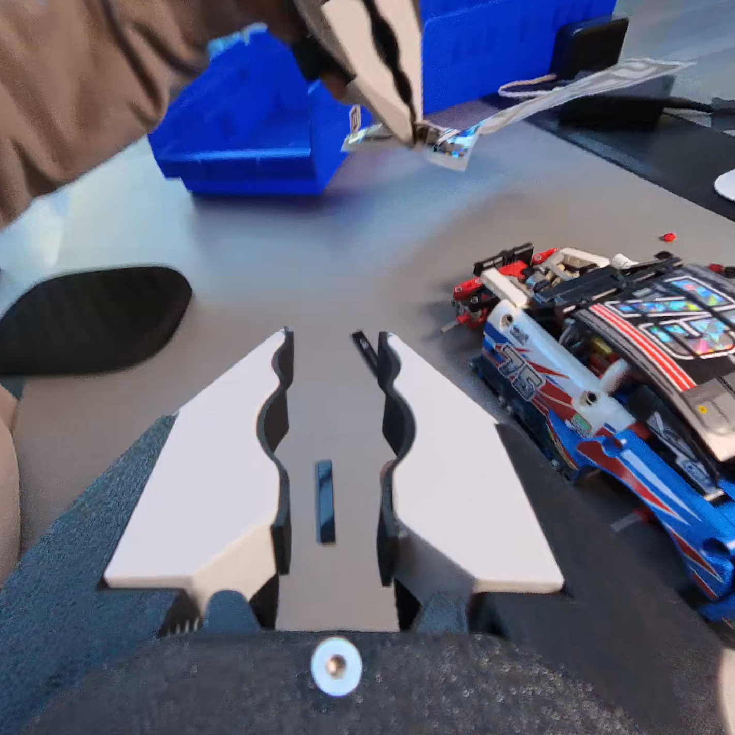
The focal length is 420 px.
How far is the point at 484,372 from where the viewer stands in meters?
0.273

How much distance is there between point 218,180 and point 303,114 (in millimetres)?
246

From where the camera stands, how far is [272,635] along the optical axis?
5.1 centimetres

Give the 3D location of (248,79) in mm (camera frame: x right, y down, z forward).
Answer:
(-177, -419, 604)

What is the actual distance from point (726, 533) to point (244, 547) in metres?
0.179

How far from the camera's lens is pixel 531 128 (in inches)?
20.16

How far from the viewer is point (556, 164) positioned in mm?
449

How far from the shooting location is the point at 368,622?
193mm

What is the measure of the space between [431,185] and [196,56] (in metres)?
0.249

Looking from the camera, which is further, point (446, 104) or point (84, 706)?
point (446, 104)

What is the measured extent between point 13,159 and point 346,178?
1.037 feet

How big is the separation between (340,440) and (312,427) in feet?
0.070

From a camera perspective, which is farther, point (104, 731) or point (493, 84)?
point (493, 84)

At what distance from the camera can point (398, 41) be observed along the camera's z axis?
27.6 centimetres

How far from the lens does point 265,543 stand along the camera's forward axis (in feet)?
0.223

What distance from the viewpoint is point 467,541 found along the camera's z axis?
0.226 feet

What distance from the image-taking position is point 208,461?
8.0 centimetres

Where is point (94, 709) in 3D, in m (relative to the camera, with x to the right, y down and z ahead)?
(-0.030, 0.038, 0.043)

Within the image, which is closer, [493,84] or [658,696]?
[658,696]

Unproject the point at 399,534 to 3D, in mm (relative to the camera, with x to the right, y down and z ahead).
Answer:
(5, 29, 71)

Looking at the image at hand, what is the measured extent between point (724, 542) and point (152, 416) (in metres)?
0.314
